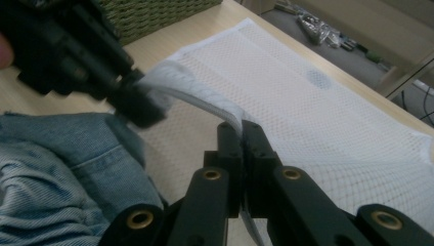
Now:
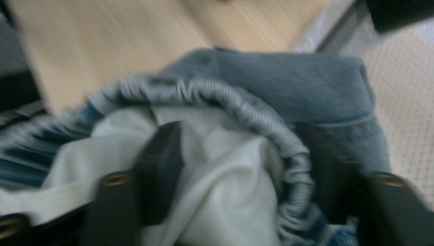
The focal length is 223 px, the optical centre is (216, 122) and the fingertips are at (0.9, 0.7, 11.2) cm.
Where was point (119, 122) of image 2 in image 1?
out of view
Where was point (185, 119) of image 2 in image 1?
out of view
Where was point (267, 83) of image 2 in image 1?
[45, 136]
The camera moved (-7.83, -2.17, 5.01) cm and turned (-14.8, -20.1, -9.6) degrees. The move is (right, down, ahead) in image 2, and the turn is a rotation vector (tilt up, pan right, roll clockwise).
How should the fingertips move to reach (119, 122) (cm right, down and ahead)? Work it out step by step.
Match in image 1: out of view, so can't triangulate
Depth by eye ~ 11.2 cm
Right of the camera = (x - centre x) * depth / focal length = (119 - 216) * 11.2 / 223 = -4.9 cm
Down from the camera = (y - centre y) * depth / focal length = (122 - 122) * 11.2 / 223 = 0.0 cm
From the fingertips = (right, down, depth) - fingertips = (-4.9, 0.0, 11.2) - (0.9, 0.7, 11.2) = (-5.8, -0.7, 0.0) cm
Between the fingers? no
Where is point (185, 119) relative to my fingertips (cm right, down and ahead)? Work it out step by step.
Match in image 1: out of view, so can't triangulate
Depth by eye ~ 11.5 cm
Right of the camera = (x - centre x) * depth / focal length = (185 - 216) * 11.5 / 223 = -1.6 cm
Down from the camera = (y - centre y) * depth / focal length = (119 - 122) * 11.5 / 223 = -0.2 cm
From the fingertips = (right, down, depth) - fingertips = (-1.6, -0.2, 11.5) - (0.9, 0.7, 11.2) = (-2.5, -0.9, 0.3) cm
Between the fingers? maybe
